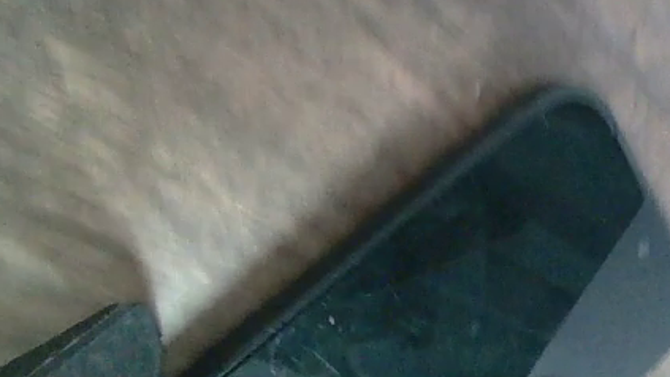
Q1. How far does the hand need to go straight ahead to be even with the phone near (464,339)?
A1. 1.7 cm

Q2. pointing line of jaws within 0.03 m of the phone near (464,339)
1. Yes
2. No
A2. 1

